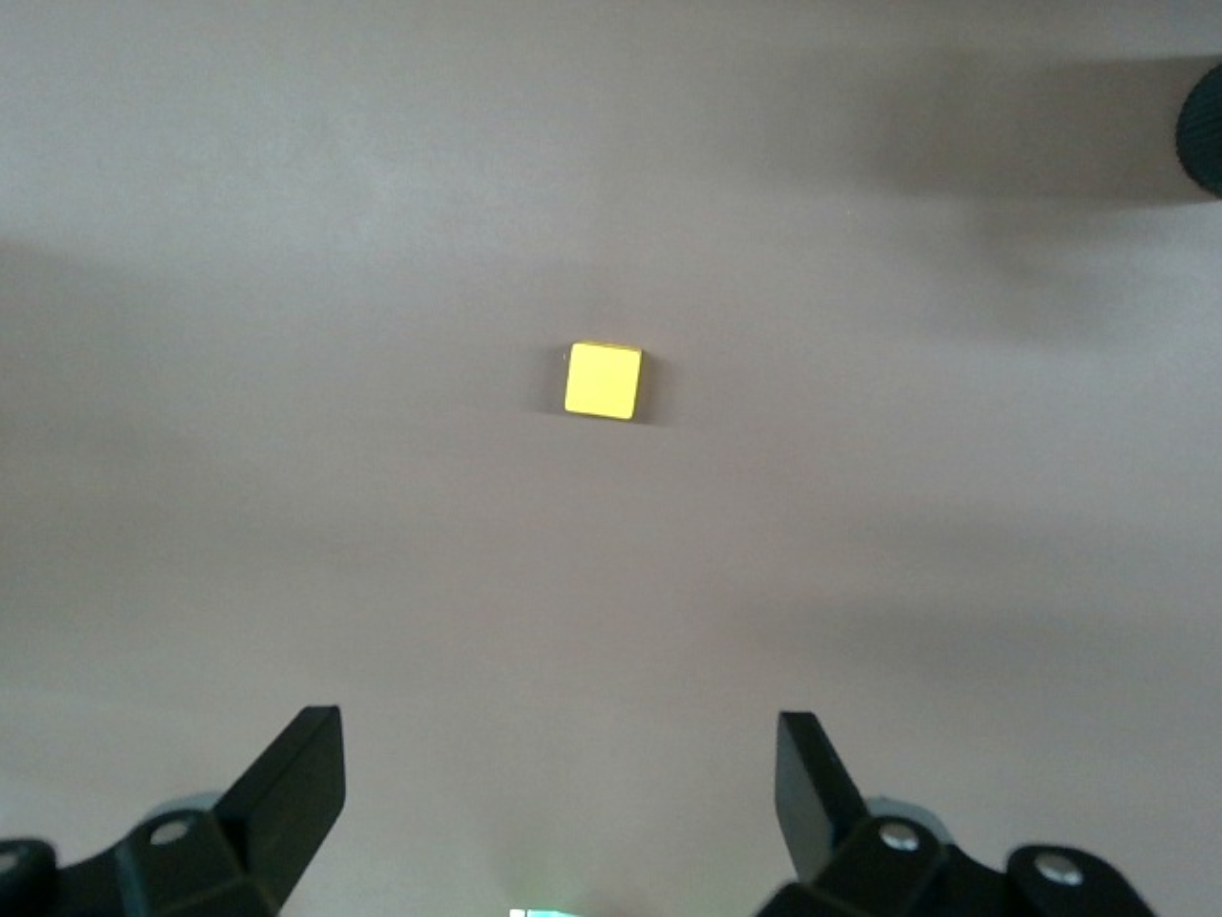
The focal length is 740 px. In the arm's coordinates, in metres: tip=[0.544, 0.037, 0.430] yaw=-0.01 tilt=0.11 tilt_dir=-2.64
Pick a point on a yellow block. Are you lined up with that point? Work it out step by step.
Yellow block: at (604, 371)
Where the gripper would land: (647, 444)
Gap right in the image: about -0.029 m
Gap up in the image: about 0.061 m
Image right, in the arm's axes = (cos(yaw), sin(yaw)) = (cos(-0.01), sin(-0.01)) = (1.000, -0.010)
Image up, in the arm's axes = (-sin(yaw), cos(yaw)) = (0.010, 1.000)
Move = gap right * image right + gap up * image up = -0.029 * (1.000, -0.010) + 0.061 * (0.010, 1.000) = (-0.028, 0.061) m
Goal = tip + move = (0.544, 0.037) + (-0.028, 0.061) = (0.516, 0.098) m
Length of the move = sqrt((-0.028)^2 + 0.061^2) = 0.067 m
Lined up (within 0.02 m)? 0.067 >= 0.02, so no
